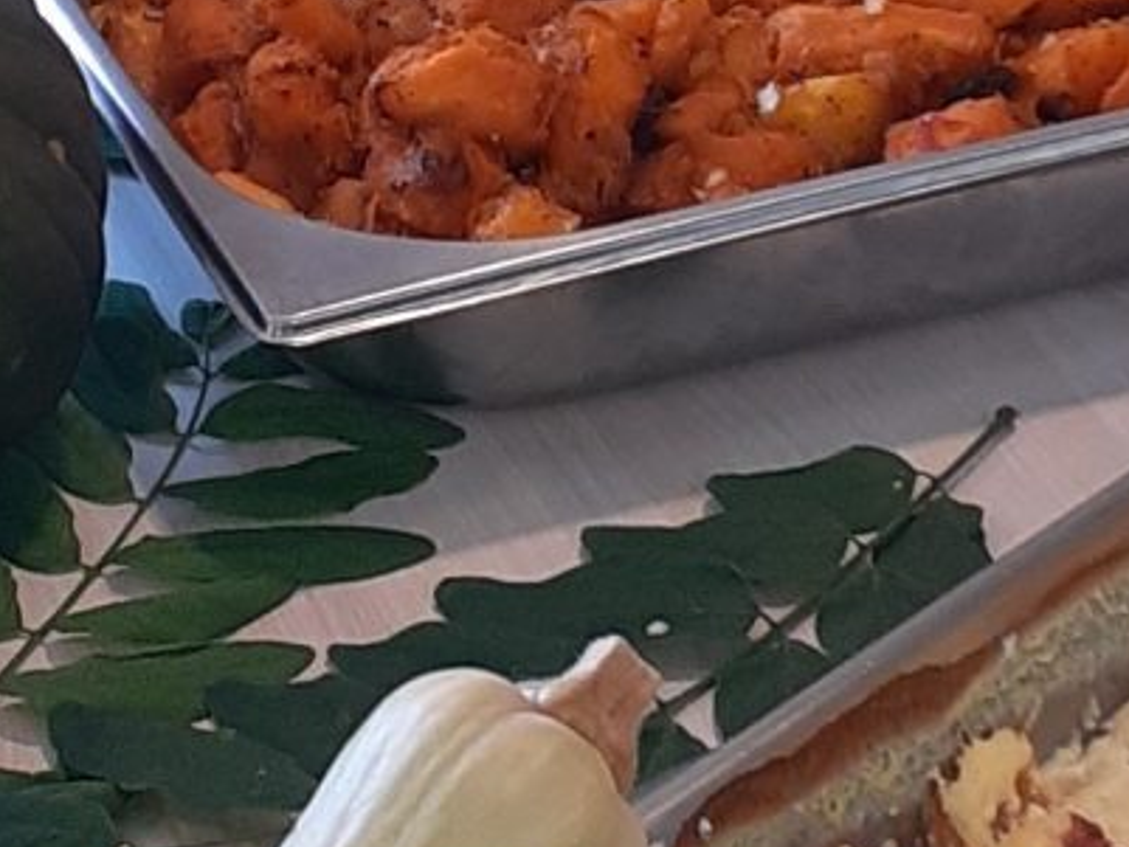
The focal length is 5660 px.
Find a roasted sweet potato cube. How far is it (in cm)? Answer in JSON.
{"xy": [879, 46], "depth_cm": 130.3}
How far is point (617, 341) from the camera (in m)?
1.24
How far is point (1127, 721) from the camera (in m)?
1.12
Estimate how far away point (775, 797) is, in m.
1.08
